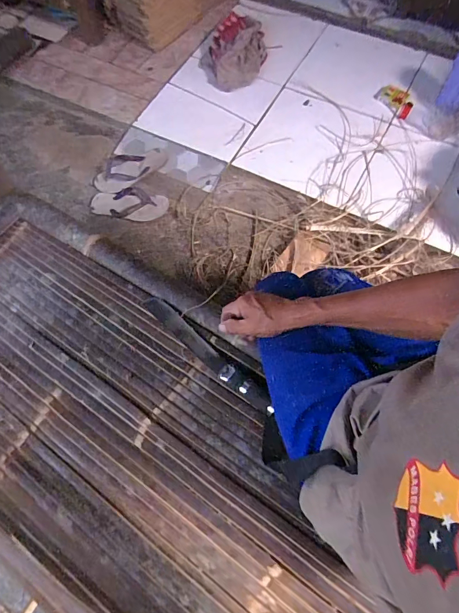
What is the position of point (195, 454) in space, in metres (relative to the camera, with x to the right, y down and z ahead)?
(-0.056, 0.246, 0.624)

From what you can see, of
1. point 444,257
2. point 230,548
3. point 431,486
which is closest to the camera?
point 431,486

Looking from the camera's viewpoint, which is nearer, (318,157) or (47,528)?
(47,528)

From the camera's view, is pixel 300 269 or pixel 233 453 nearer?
pixel 233 453

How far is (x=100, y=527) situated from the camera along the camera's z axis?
592 millimetres

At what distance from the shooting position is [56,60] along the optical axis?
4.792 ft

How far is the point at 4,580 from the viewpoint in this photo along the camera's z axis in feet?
1.896

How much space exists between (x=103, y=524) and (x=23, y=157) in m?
1.228

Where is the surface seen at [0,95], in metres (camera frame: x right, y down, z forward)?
(-0.817, -0.753, 1.343)

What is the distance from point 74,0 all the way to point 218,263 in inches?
44.73

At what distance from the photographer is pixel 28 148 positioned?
1328mm

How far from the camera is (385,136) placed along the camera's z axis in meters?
1.221

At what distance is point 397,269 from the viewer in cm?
107.0

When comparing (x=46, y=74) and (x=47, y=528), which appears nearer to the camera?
(x=47, y=528)

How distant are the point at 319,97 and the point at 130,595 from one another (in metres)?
1.441

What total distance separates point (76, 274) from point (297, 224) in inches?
26.08

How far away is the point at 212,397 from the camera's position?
670 mm

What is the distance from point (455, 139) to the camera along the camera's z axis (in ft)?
3.861

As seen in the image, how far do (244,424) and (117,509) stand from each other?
9.56 inches

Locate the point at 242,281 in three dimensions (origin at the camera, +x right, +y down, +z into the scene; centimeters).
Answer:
(3.9, -7.5, 111.8)

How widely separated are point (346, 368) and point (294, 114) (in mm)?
1045

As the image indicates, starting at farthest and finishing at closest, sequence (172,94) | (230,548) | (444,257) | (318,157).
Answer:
(172,94)
(318,157)
(444,257)
(230,548)

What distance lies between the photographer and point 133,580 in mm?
564
